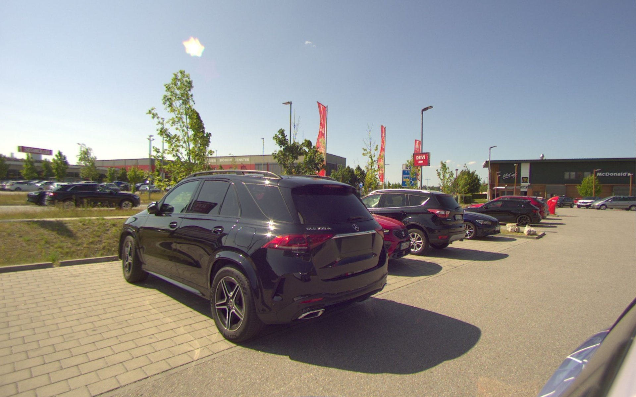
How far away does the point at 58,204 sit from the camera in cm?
1694

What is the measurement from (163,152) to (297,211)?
1090cm

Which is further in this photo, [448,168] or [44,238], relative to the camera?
[448,168]

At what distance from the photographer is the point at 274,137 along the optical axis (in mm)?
15800

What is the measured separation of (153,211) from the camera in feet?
16.0

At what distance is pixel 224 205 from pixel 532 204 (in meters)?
18.9

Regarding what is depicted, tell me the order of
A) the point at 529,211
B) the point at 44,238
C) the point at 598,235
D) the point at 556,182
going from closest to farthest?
the point at 44,238, the point at 598,235, the point at 529,211, the point at 556,182

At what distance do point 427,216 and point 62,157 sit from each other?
58486mm

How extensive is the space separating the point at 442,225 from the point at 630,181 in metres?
85.7

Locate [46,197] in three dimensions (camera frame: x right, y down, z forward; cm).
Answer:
(-1503, 13, 1850)

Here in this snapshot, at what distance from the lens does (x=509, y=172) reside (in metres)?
76.5

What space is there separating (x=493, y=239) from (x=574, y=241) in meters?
2.72

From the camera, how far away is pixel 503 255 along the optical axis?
865 cm

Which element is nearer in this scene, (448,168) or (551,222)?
(551,222)

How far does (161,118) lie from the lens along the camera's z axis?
12.0 meters

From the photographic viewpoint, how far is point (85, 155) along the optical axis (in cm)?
3418

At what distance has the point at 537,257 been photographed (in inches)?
331

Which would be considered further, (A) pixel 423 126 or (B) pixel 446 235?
(A) pixel 423 126

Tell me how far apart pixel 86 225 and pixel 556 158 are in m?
85.5

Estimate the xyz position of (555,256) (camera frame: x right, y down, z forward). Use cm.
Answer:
(632, 156, 860)

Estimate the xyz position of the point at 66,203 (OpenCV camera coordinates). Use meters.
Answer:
(-14.35, 0.50, 19.05)

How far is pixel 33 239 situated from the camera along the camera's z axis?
10.9m

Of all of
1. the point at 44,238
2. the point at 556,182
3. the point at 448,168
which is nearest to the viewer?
the point at 44,238
